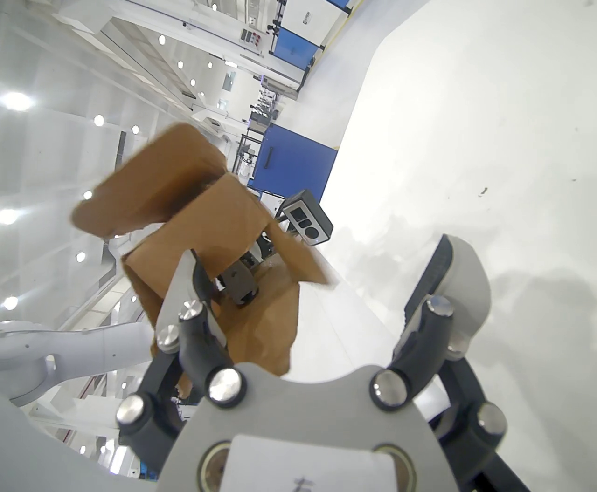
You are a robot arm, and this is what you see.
The scene depth at the spot at x=202, y=27 is 4.1 metres.
The scene depth at the spot at x=305, y=205 is 0.3 metres.
The scene depth at the spot at x=345, y=329 is 1.6 metres.
The scene depth at the spot at x=375, y=72 is 0.6 metres.
The scene depth at the spot at x=102, y=288 is 5.2 metres.
The scene depth at the spot at x=378, y=203 is 0.4 metres.
Along the camera's viewing axis, the spot at x=274, y=43 is 4.6 metres out.
